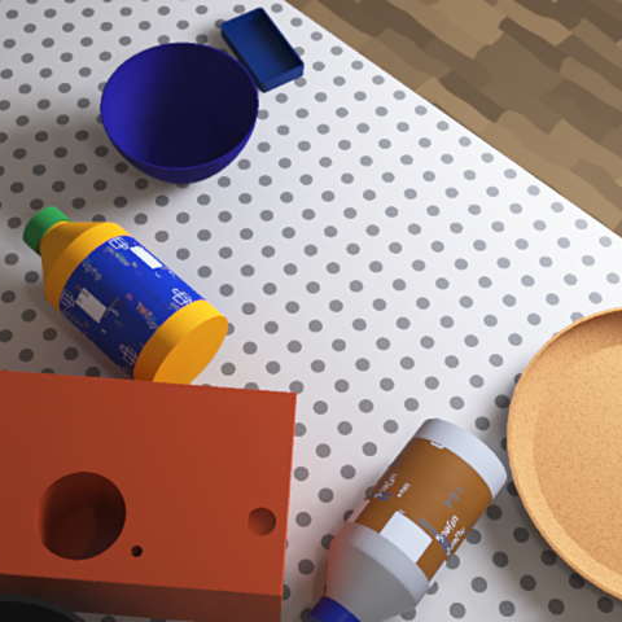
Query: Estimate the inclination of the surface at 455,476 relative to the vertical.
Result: 77 degrees
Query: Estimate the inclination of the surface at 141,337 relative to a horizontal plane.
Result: 34 degrees
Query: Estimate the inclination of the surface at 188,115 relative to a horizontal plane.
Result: 53 degrees
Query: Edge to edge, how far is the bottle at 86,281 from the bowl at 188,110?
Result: 0.042 metres
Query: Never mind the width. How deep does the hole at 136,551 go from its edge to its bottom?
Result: 0.011 metres
